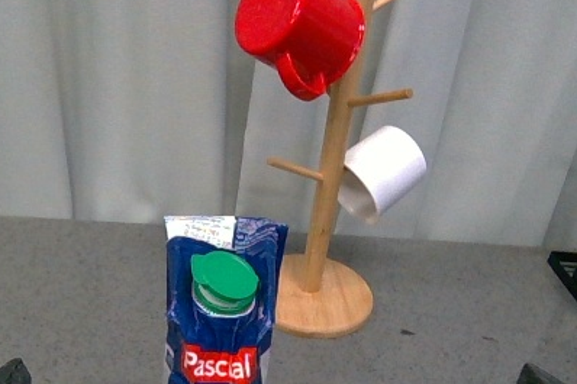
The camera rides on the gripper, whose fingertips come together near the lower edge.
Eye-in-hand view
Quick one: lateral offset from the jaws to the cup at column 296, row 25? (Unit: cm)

4.5 cm to the right, approximately.

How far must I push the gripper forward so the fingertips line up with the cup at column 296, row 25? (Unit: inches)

Approximately 13.5 in.

